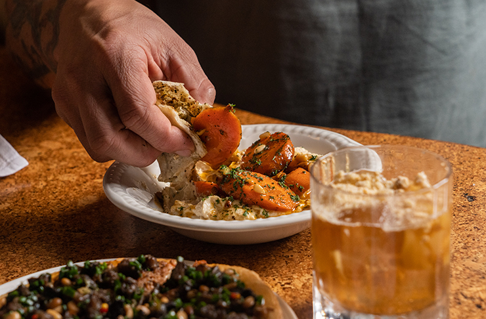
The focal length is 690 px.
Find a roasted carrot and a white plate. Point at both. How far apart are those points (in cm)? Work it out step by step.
Roasted carrot: at (257, 190), depth ≈ 52.3 cm
White plate: at (225, 232), depth ≈ 48.3 cm
Offset across the image ≈ 3.7 cm
Depth offset = 52.3 - 48.3 = 4.0 cm
Straight-line distance = √(offset across the image² + depth offset²) = √(3.7² + 4.0²) = 5.4 cm
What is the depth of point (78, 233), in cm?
56.1
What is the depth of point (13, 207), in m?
0.622
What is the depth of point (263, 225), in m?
0.468
